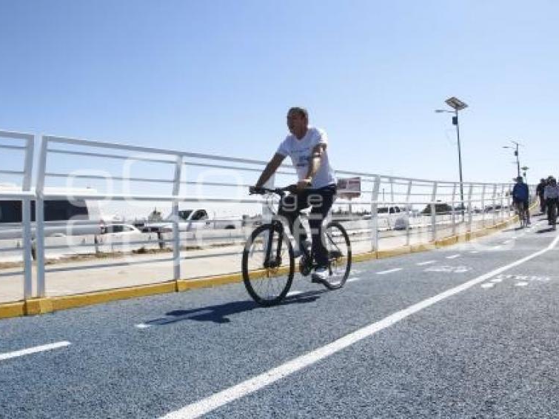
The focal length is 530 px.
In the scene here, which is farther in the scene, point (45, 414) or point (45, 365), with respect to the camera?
point (45, 365)

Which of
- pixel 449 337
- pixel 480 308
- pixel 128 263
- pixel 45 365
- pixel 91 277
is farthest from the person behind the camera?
pixel 91 277

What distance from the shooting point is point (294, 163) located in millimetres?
6115

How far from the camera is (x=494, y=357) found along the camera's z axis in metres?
3.41

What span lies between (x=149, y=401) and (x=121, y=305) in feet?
10.0

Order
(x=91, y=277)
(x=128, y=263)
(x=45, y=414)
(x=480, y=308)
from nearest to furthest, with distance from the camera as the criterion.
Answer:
(x=45, y=414)
(x=480, y=308)
(x=128, y=263)
(x=91, y=277)

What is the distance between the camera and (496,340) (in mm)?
3844

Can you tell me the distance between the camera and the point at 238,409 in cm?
258

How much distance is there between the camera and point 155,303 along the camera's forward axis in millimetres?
5728

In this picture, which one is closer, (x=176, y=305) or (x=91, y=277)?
(x=176, y=305)

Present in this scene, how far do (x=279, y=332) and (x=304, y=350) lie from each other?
57cm

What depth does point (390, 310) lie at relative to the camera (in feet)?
16.3

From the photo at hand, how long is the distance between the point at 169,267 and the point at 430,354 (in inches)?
254

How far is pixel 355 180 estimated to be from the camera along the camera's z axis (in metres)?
11.1

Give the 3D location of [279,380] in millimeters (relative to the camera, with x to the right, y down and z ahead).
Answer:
(0, 963, 3008)

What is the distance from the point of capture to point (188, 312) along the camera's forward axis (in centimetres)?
507

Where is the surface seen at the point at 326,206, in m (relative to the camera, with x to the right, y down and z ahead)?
(0.54, -0.03, 6.07)

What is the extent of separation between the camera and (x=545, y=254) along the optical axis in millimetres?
10839

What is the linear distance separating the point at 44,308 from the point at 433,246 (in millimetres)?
11057

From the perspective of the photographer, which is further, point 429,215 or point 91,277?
point 429,215

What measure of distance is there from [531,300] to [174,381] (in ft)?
12.9

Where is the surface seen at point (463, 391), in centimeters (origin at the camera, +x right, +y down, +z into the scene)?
(97, 96, 281)

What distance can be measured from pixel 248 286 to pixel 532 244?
11156 millimetres
